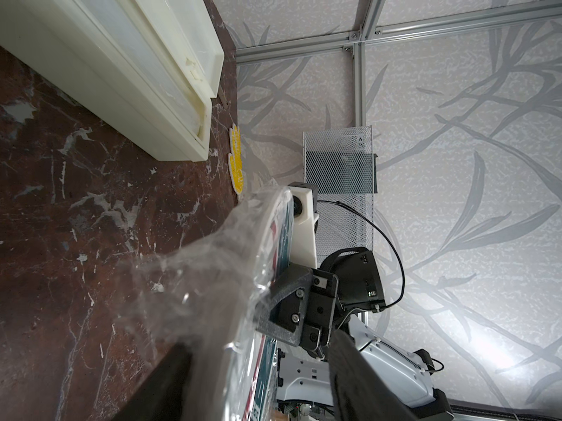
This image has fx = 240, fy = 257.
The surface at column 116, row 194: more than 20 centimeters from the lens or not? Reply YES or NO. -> YES
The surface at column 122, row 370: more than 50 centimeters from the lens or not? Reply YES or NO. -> NO
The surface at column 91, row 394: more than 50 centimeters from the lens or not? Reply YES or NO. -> NO
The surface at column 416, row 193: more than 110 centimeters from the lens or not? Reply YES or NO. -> NO
